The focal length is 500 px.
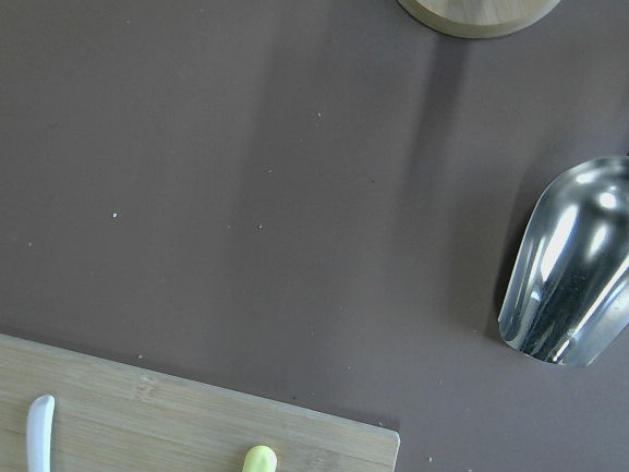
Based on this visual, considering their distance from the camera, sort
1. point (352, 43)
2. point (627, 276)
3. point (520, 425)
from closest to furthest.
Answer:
point (627, 276), point (520, 425), point (352, 43)

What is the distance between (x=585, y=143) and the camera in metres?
0.366

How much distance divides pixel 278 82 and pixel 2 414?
322mm

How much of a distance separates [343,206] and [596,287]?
18.0cm

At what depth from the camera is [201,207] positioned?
38.6 cm

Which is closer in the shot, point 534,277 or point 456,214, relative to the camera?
point 534,277

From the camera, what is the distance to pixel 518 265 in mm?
337

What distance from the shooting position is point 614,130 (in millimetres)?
365

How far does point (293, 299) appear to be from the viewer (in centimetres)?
37.6

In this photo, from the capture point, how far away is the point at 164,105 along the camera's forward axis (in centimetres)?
39.3

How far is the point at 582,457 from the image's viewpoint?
0.353 meters

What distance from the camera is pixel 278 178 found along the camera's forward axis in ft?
1.254

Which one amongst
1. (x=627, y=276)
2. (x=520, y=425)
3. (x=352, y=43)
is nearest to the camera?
(x=627, y=276)

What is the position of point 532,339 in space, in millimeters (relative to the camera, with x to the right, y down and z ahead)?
(151, 72, 349)

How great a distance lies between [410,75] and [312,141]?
88 millimetres

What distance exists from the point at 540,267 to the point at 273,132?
0.702 ft

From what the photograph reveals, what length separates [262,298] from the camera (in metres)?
0.378

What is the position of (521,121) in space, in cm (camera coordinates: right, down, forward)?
(15.2, -8.4, 37.1)

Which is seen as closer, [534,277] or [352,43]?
[534,277]

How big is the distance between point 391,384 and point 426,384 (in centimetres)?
2.5

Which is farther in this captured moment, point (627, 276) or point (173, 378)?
point (173, 378)

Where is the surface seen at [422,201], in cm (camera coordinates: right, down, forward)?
(8.0, -2.6, 37.3)

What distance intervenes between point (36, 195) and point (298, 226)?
8.22 inches
